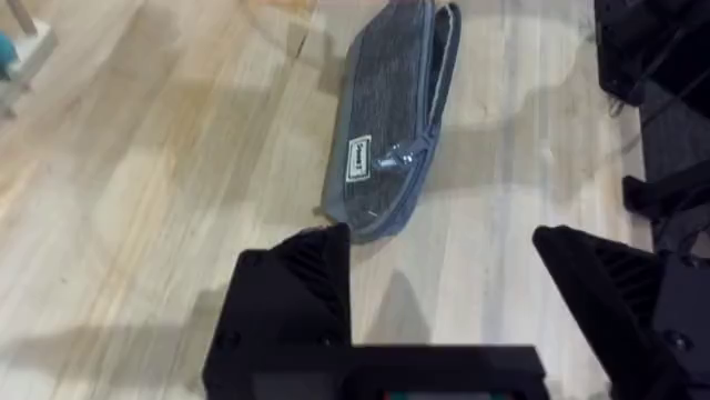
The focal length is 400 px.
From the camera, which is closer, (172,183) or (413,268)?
(172,183)

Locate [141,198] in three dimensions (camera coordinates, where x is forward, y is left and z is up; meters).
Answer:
(0.293, 0.153, 0.004)

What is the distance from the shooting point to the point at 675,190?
0.438 m

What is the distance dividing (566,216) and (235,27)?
38.5cm

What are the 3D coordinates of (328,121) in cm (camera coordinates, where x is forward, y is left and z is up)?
(37.1, 2.1, 7.6)

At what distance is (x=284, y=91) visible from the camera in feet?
1.200

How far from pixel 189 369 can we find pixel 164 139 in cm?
17.0

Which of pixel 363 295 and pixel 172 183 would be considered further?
pixel 363 295

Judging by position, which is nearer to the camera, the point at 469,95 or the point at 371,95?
the point at 371,95

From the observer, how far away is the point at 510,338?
36.1 cm

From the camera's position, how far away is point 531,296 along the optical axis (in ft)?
1.260

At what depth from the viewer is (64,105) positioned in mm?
297

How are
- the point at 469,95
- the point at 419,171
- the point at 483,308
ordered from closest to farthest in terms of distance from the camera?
the point at 419,171 → the point at 483,308 → the point at 469,95

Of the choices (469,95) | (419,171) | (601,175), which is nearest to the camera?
(419,171)

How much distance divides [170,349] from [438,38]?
30.4 centimetres

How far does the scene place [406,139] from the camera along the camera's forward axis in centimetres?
28.5

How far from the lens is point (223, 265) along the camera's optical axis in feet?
0.974

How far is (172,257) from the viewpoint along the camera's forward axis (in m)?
0.287

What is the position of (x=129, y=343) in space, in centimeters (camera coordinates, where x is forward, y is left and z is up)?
(26.0, 14.4, -9.0)

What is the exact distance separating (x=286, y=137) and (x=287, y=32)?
11.4 cm

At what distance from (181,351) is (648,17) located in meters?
0.655

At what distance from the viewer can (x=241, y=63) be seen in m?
0.360

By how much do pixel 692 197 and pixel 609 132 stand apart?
4.64 inches
